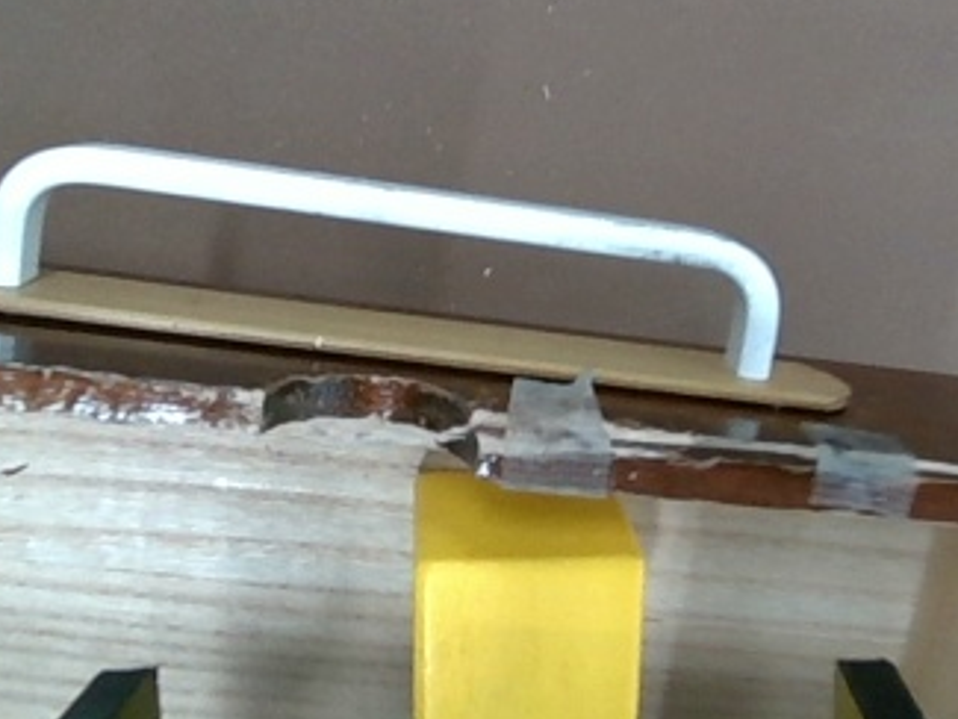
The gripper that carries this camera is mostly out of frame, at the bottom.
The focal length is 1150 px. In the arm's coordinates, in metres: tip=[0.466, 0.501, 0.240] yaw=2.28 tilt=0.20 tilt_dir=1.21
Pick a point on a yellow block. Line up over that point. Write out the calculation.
Yellow block: pixel (532, 581)
Where the gripper would land: (471, 249)
Offset right in the picture ≈ 0.008 m
Offset up in the picture ≈ -0.026 m
Picture right, in the arm's axes = (cos(yaw), sin(yaw)) = (cos(2.28), sin(2.28)) = (-0.651, 0.759)
Picture up, in the arm's axes = (-sin(yaw), cos(yaw)) = (-0.759, -0.651)
Move = offset right × picture right + offset up × picture up = 0.008 × (-0.651, 0.759) + (-0.026) × (-0.759, -0.651) = (0.015, 0.023) m
Target = tip + move = (0.466, 0.501) + (0.015, 0.023) = (0.481, 0.524) m
Distance to move = √(0.015² + 0.023²) = 0.027 m
Lined up before moving (within 0.02 m)? 0.027 ≥ 0.02, so no
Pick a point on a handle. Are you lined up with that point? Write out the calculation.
Handle: pixel (86, 163)
Where the gripper would land: (471, 249)
Offset right in the picture ≈ -0.076 m
Offset up in the picture ≈ 0.062 m
Picture right, in the arm's axes = (cos(yaw), sin(yaw)) = (cos(2.28), sin(2.28)) = (-0.651, 0.759)
Picture up, in the arm's axes = (-sin(yaw), cos(yaw)) = (-0.759, -0.651)
Move = offset right × picture right + offset up × picture up = -0.076 × (-0.651, 0.759) + 0.062 × (-0.759, -0.651) = (0.002, -0.098) m
Target = tip + move = (0.466, 0.501) + (0.002, -0.098) = (0.468, 0.403) m
Distance to move = √(0.002² + (-0.098)²) = 0.098 m
Lined up (within 0.02 m)? 0.098 ≥ 0.02, so no
